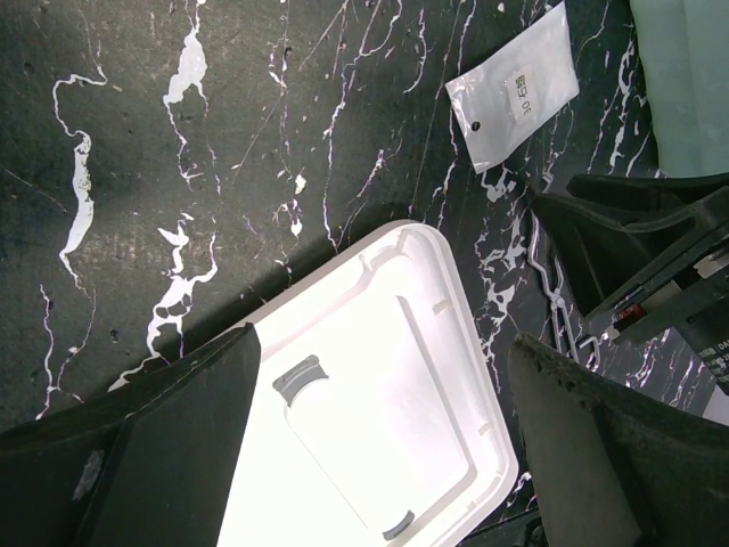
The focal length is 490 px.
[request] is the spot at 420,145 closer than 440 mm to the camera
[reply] yes
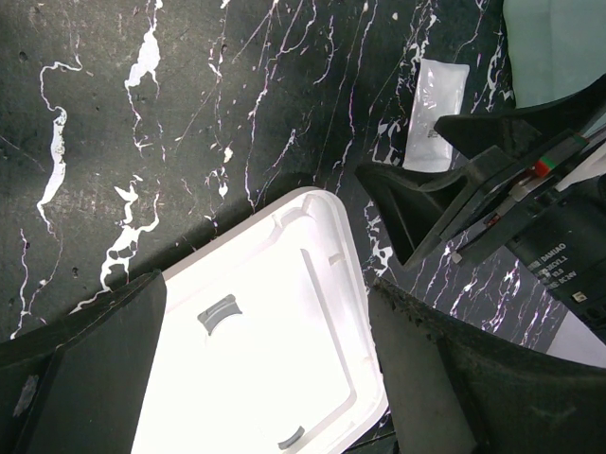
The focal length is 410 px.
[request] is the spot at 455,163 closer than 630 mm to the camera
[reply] yes
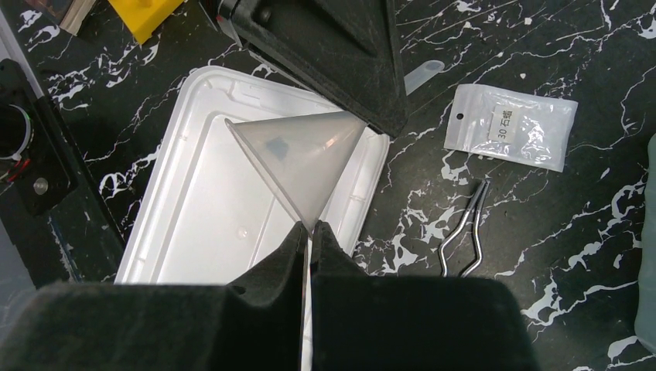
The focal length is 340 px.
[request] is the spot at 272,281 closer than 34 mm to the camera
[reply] no
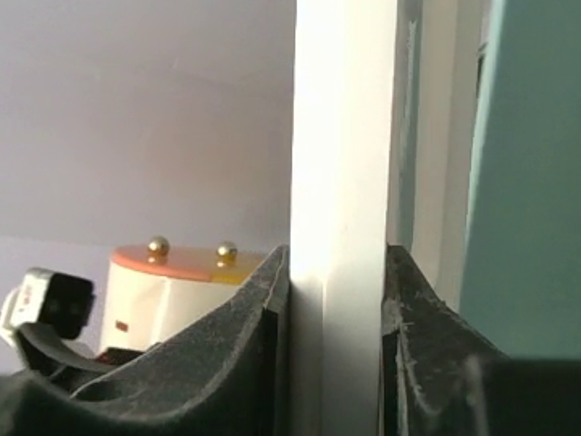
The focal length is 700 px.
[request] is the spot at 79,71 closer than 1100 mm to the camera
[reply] yes
